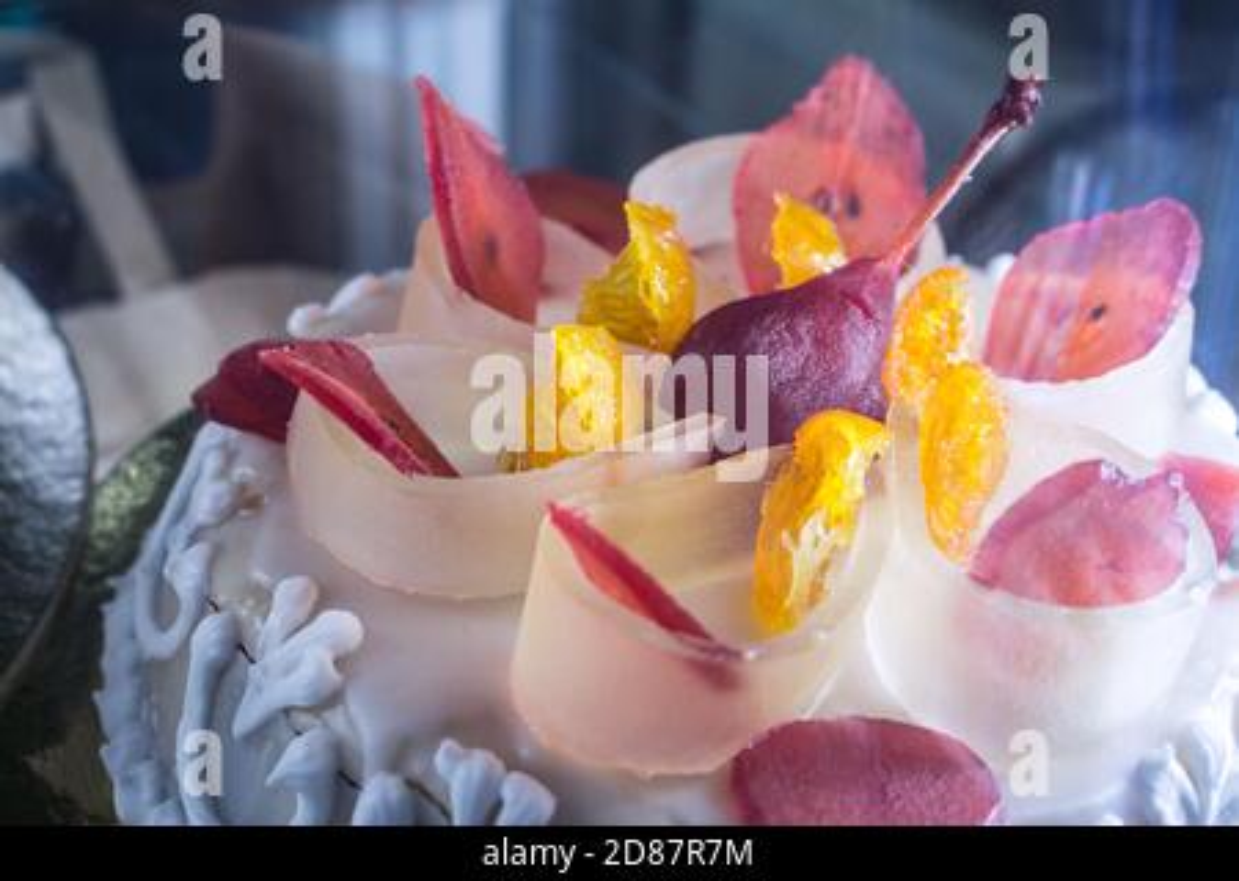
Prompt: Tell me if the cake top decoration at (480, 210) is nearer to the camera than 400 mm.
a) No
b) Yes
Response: a) No

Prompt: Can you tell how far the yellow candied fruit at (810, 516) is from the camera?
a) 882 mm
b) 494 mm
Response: b) 494 mm

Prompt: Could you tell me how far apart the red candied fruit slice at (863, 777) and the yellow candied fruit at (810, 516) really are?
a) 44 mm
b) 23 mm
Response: a) 44 mm

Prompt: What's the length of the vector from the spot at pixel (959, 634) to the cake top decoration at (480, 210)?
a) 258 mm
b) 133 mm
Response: b) 133 mm

